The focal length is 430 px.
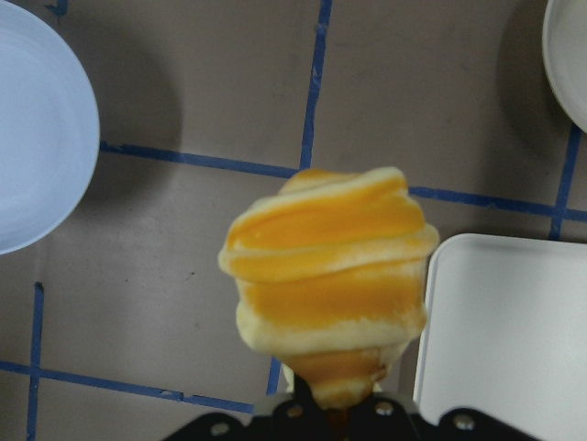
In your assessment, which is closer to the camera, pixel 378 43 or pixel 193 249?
pixel 378 43

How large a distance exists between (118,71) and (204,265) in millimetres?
200

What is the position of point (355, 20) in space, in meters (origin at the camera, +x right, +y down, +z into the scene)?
(0.054, -0.179, 0.381)

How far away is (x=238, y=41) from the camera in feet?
1.278

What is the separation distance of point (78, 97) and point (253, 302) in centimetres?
35.0

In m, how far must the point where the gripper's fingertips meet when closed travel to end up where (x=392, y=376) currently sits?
0.286

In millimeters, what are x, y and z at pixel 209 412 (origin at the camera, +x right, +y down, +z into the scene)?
(-90, 201, 447)

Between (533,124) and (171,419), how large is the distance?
1.480 feet

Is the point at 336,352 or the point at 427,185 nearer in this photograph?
the point at 336,352

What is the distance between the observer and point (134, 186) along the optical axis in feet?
1.349

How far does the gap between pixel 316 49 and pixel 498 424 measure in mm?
349

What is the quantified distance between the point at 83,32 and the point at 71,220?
179 millimetres

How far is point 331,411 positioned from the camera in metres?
0.127

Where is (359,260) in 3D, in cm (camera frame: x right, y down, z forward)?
(1.9, 1.2, 12.6)

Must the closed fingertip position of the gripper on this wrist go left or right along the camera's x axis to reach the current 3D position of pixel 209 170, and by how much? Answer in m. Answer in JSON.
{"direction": "left", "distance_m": 0.093}

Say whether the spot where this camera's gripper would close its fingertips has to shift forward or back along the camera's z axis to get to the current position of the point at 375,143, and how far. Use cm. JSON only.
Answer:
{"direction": "forward", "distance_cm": 23.3}

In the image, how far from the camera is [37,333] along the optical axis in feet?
1.428

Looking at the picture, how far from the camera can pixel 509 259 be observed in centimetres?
39.6

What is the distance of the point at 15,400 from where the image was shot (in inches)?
17.53

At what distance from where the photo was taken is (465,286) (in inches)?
15.77

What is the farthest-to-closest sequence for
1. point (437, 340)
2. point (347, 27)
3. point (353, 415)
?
point (437, 340) > point (347, 27) > point (353, 415)

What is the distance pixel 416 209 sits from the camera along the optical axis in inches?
5.36

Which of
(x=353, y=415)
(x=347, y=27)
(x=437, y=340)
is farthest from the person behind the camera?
(x=437, y=340)

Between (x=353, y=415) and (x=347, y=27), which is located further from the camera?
(x=347, y=27)

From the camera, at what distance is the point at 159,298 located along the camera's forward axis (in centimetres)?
42.3

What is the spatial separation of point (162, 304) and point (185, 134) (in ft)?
0.551

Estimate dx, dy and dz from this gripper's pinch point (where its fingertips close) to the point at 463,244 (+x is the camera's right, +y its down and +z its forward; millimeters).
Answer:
(144, -35, 236)
